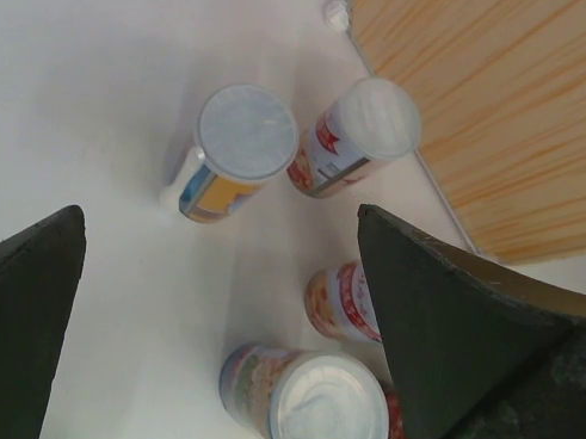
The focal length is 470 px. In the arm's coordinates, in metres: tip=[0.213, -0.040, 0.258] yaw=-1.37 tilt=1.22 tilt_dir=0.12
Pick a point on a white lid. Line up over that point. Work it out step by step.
White lid: at (331, 405)
Where the gripper would land: (156, 283)
Gap right in the picture ≈ 0.086 m
Gap up in the picture ≈ -0.075 m
Picture right, in the arm's axes = (cos(yaw), sin(yaw)) = (cos(-1.37), sin(-1.37)) = (0.199, -0.980)
Picture up, in the arm's axes = (-sin(yaw), cos(yaw)) = (0.980, 0.199)
Move = gap right × picture right + gap up × picture up = 0.086 × (0.199, -0.980) + (-0.075) × (0.980, 0.199) = (-0.056, -0.099) m
Target = tip + move = (0.213, -0.040) + (-0.056, -0.099) = (0.157, -0.139) m
Distance to move = √((-0.056)² + (-0.099)²) = 0.114 m
Lined up already (within 0.02 m)? 0.114 ≥ 0.02, so no
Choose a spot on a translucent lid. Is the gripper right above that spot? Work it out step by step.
Translucent lid: at (245, 130)
Where the gripper would land: (156, 283)
Gap right in the picture ≈ 0.040 m
Gap up in the picture ≈ 0.080 m
Picture right, in the arm's axes = (cos(yaw), sin(yaw)) = (cos(-1.37), sin(-1.37)) = (0.199, -0.980)
Picture up, in the arm's axes = (-sin(yaw), cos(yaw)) = (0.980, 0.199)
Move = gap right × picture right + gap up × picture up = 0.040 × (0.199, -0.980) + 0.080 × (0.980, 0.199) = (0.086, -0.023) m
Target = tip + move = (0.213, -0.040) + (0.086, -0.023) = (0.299, -0.063) m
Distance to move = √(0.086² + (-0.023)²) = 0.089 m
Lined up (within 0.02 m)? 0.089 ≥ 0.02, so no
